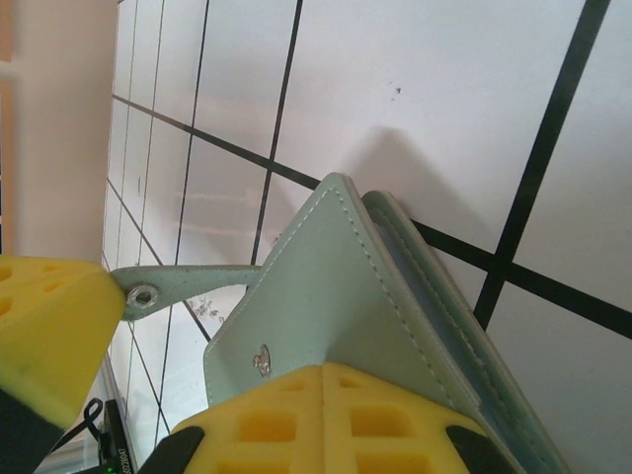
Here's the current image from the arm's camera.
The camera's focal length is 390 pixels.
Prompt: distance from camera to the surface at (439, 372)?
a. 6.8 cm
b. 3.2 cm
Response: a.

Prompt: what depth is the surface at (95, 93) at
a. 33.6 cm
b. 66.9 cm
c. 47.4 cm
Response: c.

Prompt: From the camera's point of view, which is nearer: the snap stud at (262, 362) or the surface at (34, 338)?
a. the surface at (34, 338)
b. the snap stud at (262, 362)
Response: a.

